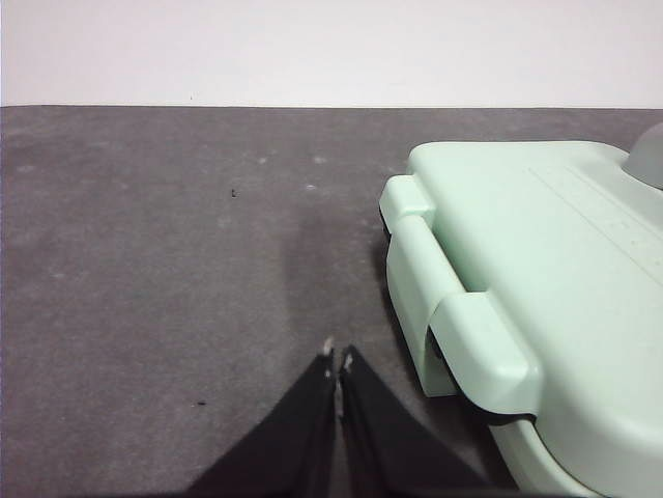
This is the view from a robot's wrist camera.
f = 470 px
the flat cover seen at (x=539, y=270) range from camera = 212 millimetres
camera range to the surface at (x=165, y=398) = 250 millimetres
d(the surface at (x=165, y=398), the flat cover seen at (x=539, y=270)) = 198 millimetres
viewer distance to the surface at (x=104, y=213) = 405 millimetres
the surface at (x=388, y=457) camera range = 73 millimetres
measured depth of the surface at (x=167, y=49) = 625 millimetres
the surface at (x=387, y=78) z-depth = 689 millimetres
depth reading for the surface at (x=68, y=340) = 281 millimetres
